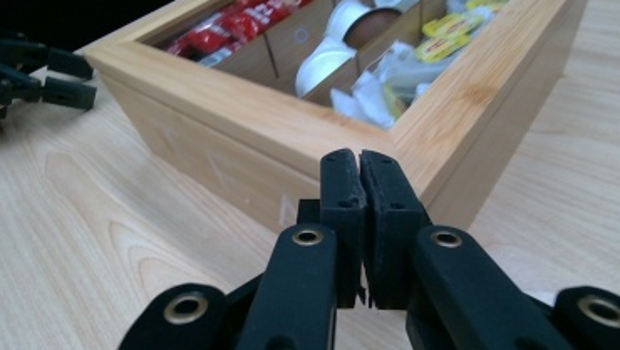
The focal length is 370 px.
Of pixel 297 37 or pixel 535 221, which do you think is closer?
pixel 535 221

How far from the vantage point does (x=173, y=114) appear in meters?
0.19

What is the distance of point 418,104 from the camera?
0.13 metres

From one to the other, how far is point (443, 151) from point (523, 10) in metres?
0.11

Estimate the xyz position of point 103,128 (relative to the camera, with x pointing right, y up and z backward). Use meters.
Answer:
(-0.187, 0.043, -0.336)

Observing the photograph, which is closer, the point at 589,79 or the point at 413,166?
the point at 413,166

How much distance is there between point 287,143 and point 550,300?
13.8 cm

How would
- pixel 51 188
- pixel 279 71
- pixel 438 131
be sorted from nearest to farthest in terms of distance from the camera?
pixel 438 131 → pixel 279 71 → pixel 51 188

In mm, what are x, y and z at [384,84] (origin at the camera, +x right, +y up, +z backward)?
(37, 44, -176)

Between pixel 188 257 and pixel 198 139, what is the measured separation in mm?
72

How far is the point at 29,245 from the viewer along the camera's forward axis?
252 mm

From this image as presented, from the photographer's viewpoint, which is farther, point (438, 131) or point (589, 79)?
point (589, 79)

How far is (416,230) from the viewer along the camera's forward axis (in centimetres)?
7.5

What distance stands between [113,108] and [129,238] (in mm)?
177

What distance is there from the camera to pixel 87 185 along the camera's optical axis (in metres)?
0.28

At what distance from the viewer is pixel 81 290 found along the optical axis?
218 mm

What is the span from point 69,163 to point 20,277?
106mm

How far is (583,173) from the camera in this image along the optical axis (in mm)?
201

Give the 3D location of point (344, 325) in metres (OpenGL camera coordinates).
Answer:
(0.016, -0.071, -0.172)

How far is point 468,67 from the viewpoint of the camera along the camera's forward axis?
144 mm

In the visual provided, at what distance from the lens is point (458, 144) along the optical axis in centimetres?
11.8

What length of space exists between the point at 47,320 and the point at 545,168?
297 mm

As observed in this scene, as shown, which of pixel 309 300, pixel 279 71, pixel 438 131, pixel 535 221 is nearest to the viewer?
pixel 309 300
